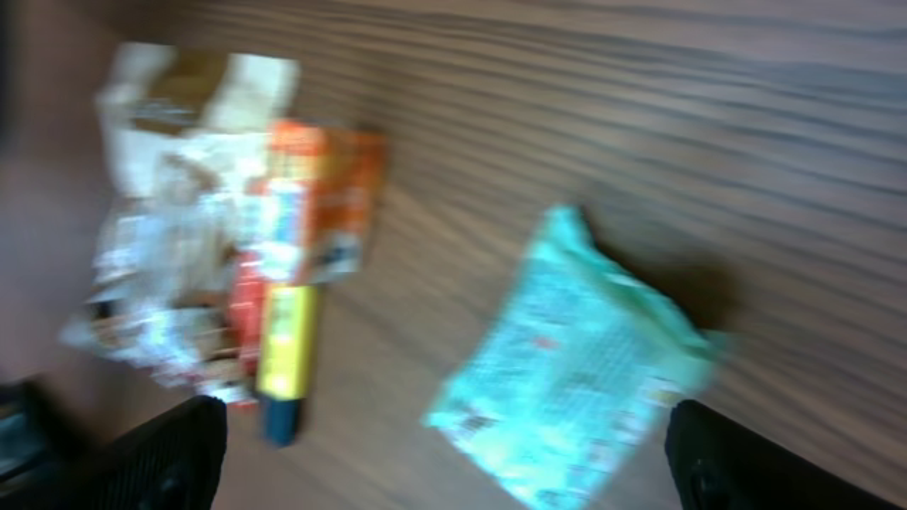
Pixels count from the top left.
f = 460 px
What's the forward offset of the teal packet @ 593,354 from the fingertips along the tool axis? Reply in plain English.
It's 2.7 inches.
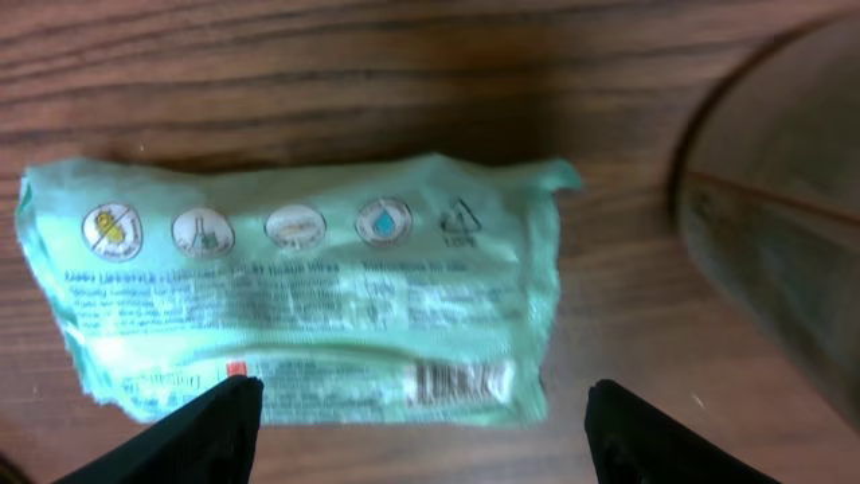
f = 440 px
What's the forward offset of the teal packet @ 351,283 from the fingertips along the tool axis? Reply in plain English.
It's 0.7 inches.
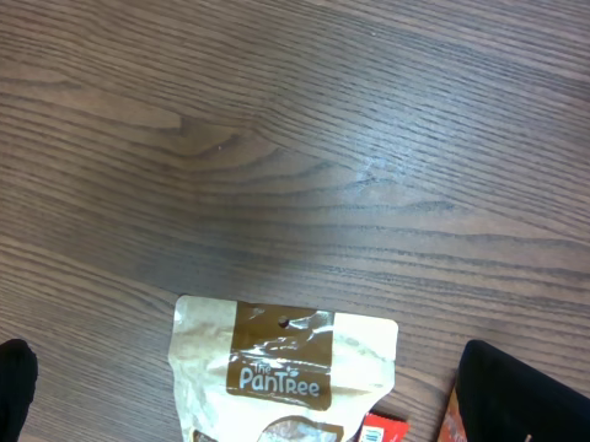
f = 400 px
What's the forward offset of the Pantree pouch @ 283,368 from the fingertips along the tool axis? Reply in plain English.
It's 5.1 inches.
